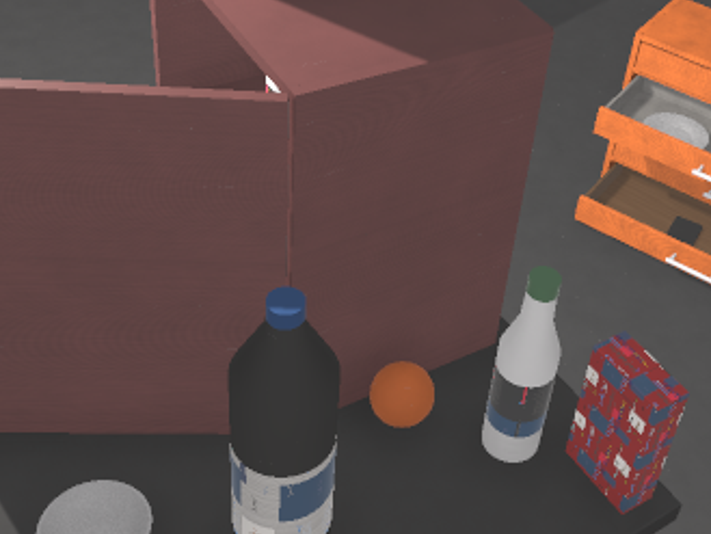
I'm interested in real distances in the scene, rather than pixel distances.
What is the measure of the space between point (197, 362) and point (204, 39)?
349 mm

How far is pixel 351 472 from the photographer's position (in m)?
1.088

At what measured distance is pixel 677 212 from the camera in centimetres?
269.8

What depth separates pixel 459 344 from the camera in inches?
46.70

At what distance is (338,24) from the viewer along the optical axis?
930 millimetres

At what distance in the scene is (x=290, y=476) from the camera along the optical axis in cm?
89.3

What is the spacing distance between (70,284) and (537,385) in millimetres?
434

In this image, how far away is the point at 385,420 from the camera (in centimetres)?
110.5

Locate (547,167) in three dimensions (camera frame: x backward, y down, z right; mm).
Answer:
(-2841, -266, 515)

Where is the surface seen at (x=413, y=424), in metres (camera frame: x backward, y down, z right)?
(-1.110, 0.160, 0.061)

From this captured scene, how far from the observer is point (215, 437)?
111.4 centimetres

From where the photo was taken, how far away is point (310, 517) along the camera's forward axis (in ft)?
3.097

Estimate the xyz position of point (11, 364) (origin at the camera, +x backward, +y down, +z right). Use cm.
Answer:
(-104.0, 8.7, -31.3)

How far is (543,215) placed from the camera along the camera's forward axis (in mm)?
2694
